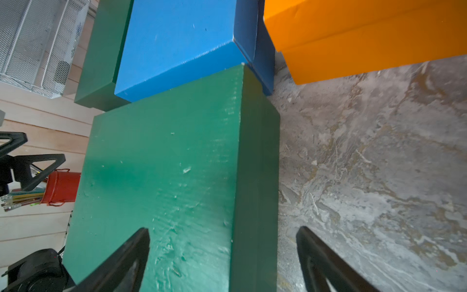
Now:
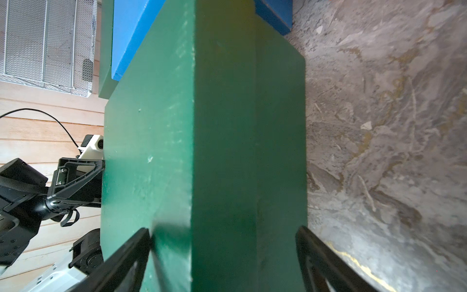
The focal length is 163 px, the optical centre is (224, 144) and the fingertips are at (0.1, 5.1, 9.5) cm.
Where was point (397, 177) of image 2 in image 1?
[329, 194]
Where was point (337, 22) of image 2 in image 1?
[299, 99]
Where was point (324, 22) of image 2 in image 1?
[292, 96]
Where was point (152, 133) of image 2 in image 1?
[194, 153]
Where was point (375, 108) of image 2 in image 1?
[318, 153]
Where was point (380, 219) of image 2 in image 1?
[321, 219]
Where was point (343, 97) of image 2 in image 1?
[302, 144]
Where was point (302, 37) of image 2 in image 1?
[279, 101]
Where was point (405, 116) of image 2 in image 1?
[332, 160]
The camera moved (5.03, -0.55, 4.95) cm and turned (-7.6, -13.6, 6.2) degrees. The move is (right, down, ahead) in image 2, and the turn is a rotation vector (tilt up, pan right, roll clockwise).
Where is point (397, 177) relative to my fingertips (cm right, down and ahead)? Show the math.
In image 1: (329, 194)
Lens distortion: small, but non-square pixels can throw off triangulation
Depth by eye ≈ 10.6 cm
Right of the camera = (x - centre x) · depth / focal length = (397 - 224) · 10.6 / 163 = 11.3 cm
Down from the camera = (y - centre y) · depth / focal length = (177 - 144) · 10.6 / 163 = 2.1 cm
Offset = (right, down, depth) - fingertips = (11.3, 2.1, 10.6) - (0.1, 5.1, 9.5) = (11.2, -3.0, 1.1) cm
Between the fingers? no
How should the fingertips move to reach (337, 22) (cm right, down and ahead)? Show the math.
In image 1: (299, 99)
Lens distortion: small, but non-square pixels can throw off triangulation
Depth by eye ≈ 13.3 cm
Right of the camera ≈ 9.2 cm
Down from the camera ≈ -9.2 cm
Offset = (right, down, depth) - fingertips = (9.2, -9.2, 13.3) - (0.1, 5.1, 9.5) = (9.1, -14.3, 3.8) cm
Between the fingers? no
